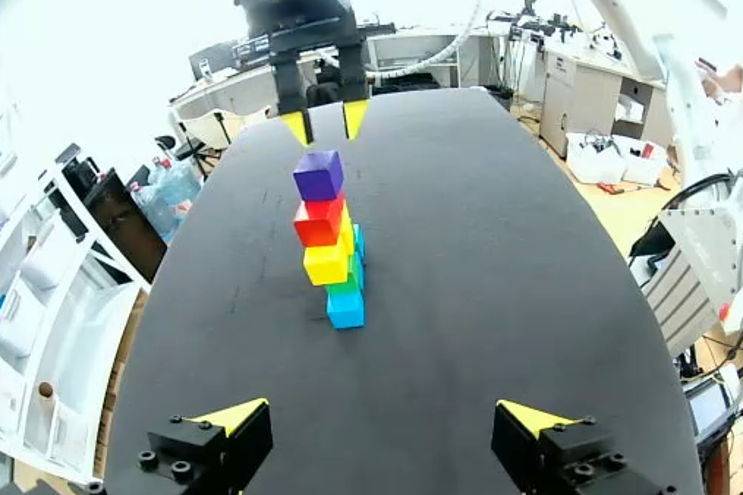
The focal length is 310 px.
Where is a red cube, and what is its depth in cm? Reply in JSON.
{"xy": [315, 218], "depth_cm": 23.6}
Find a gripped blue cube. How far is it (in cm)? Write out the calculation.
Location: (345, 306)
Endpoints: (327, 310), (364, 310)
Size in pixels = 364 - 327 = 37 px
Real size ≈ 3.4 cm
Distance = focal length × real size / size in pixels = 310 × 3.4 / 37 = 28.5 cm
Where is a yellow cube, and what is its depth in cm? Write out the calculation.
Location: (326, 262)
Endpoints: (306, 269), (348, 257)
Size in pixels = √((348 - 306)² + (269 - 257)²) = 44 px
Real size ≈ 3.7 cm
Distance = focal length × real size / size in pixels = 310 × 3.7 / 44 = 26.1 cm
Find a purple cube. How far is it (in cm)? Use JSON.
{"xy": [318, 172], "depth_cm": 22.5}
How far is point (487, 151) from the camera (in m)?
0.476
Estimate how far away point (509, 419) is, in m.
0.095
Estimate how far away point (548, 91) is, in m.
1.575
